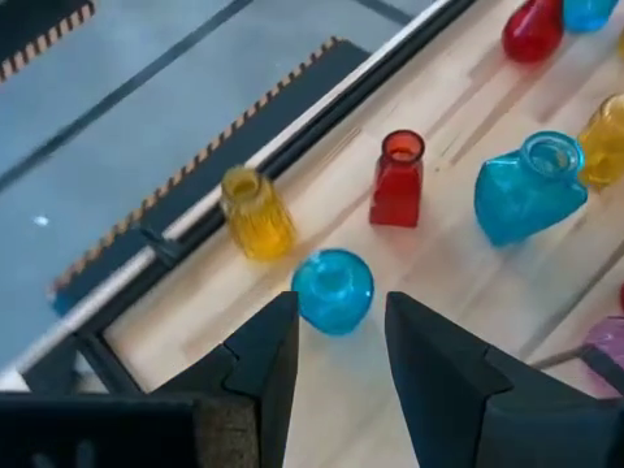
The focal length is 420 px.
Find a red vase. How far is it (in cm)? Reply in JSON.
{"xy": [398, 190], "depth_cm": 39.9}
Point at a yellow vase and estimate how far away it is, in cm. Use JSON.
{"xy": [261, 228], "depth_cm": 40.0}
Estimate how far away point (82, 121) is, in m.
1.736
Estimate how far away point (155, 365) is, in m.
0.420
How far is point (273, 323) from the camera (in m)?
0.084
